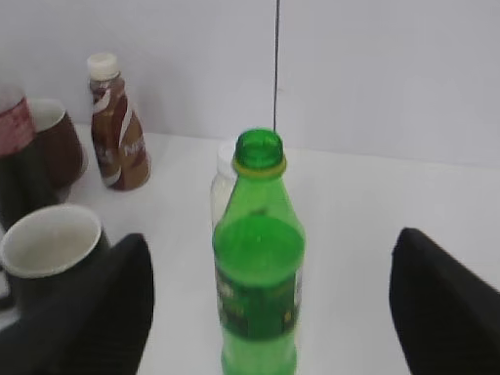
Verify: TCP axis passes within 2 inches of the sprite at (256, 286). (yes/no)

No

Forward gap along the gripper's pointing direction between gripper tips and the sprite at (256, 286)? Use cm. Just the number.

13.0

